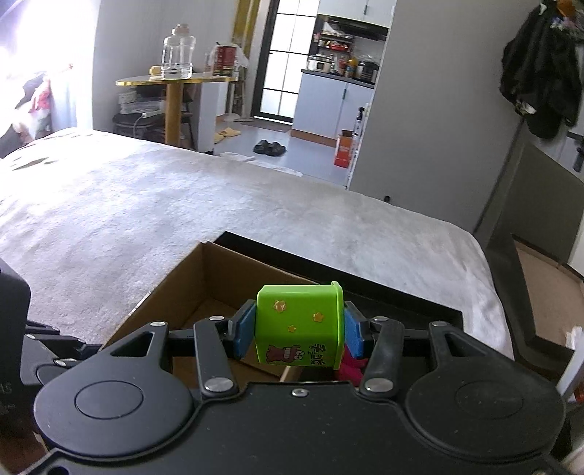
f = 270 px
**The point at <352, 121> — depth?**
2.44 m.

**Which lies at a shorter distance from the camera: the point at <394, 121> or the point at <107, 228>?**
The point at <107, 228>.

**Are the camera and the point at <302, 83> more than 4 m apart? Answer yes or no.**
No.

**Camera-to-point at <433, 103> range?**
1.21 m.

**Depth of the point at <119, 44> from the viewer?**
1.07 m.

